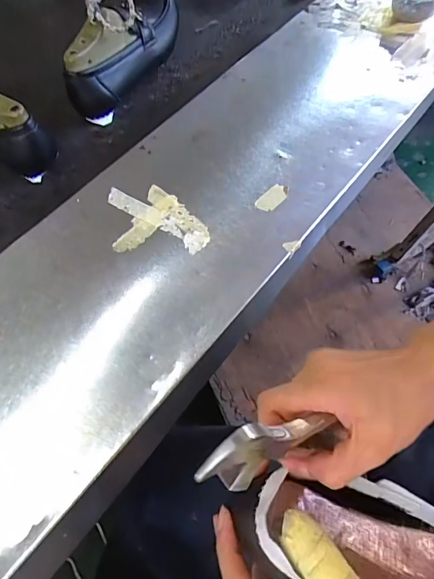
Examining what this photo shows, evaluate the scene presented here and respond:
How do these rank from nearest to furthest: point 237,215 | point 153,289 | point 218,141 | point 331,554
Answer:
1. point 331,554
2. point 153,289
3. point 237,215
4. point 218,141

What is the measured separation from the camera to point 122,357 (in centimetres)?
34.1

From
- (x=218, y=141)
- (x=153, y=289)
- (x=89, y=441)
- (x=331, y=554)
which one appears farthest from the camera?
(x=218, y=141)

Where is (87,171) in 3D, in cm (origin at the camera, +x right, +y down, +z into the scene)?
(-15.8, -14.4, 48.6)

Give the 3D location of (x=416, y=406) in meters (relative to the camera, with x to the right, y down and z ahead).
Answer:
(0.140, 0.082, 0.301)

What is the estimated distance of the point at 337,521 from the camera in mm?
311

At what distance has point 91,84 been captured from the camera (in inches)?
19.21

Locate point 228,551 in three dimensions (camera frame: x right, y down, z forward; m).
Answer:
(0.007, 0.181, 0.292)

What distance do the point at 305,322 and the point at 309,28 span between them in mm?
620

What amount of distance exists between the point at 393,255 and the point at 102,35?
2.688 feet

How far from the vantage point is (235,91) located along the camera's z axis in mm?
502

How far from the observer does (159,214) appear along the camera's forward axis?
1.341 ft

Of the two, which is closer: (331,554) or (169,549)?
(331,554)

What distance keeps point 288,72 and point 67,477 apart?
0.510 m

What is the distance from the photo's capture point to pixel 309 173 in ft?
1.437

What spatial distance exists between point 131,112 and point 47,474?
446 millimetres

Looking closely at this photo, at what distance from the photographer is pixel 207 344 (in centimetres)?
34.7

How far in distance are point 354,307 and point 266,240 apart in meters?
0.657

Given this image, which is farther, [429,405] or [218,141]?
[218,141]

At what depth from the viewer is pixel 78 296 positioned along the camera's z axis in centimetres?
37.0

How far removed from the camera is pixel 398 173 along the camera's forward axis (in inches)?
46.72

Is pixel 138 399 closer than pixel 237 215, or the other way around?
pixel 138 399

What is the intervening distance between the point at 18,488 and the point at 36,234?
228mm
